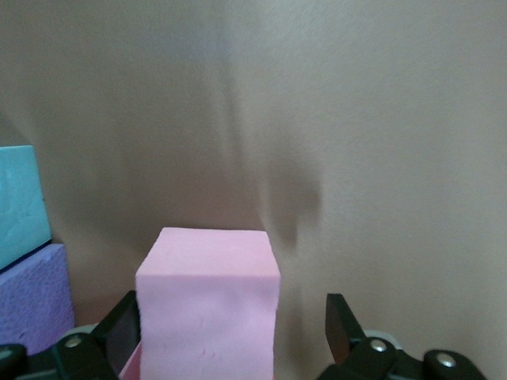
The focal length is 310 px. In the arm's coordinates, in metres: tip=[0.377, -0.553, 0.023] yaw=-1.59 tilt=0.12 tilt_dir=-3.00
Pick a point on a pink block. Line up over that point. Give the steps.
Pink block: at (209, 309)
Going straight down, the gripper lands at: (236, 309)
Offset right in the image ≈ -0.009 m
Offset up in the image ≈ 0.018 m
Image right, in the arm's axes = (cos(yaw), sin(yaw)) = (cos(-1.59), sin(-1.59)) = (-0.019, -1.000)
Image up, in the arm's axes = (-sin(yaw), cos(yaw)) = (1.000, -0.019)
Move = offset right * image right + offset up * image up = -0.009 * (-0.019, -1.000) + 0.018 * (1.000, -0.019) = (0.018, 0.009) m
Target = tip + move = (0.377, -0.553) + (0.018, 0.009) = (0.395, -0.544) m
Length of the move = sqrt(0.018^2 + 0.009^2) = 0.02012 m
Lined up to begin with (within 0.02 m)? 0.02012 >= 0.02, so no
